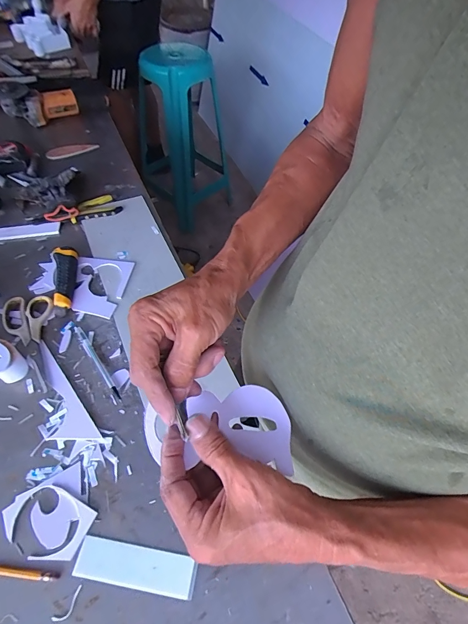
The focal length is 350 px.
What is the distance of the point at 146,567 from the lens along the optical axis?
40.1 centimetres

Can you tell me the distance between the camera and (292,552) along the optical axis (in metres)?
0.232

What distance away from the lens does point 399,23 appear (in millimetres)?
198

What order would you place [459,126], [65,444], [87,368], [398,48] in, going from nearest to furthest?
[459,126]
[398,48]
[65,444]
[87,368]

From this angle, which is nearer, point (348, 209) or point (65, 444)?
point (348, 209)

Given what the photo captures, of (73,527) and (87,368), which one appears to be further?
(87,368)

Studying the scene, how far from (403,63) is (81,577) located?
0.549m

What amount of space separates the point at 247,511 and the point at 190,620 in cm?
24.8

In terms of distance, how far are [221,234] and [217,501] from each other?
63.87 inches

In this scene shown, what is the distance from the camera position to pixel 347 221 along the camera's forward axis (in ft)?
0.767

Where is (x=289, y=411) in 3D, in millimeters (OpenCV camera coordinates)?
(48, 85, 300)

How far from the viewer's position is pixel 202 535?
23.6 centimetres

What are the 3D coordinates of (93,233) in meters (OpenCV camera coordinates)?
(-0.279, -0.156, 0.693)

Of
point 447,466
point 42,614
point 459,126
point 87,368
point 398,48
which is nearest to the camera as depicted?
point 459,126

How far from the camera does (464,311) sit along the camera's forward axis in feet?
0.636

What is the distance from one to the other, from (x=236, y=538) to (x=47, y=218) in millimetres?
678

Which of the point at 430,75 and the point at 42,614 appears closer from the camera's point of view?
the point at 430,75

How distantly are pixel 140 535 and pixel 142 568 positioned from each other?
0.033 meters

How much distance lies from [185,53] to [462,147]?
1585mm

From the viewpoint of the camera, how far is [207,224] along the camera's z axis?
1740 mm

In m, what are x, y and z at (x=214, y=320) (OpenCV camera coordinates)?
(-0.015, 0.006, 0.273)

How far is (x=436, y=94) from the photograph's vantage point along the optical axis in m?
0.169

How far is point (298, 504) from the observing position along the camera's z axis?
24.0 centimetres
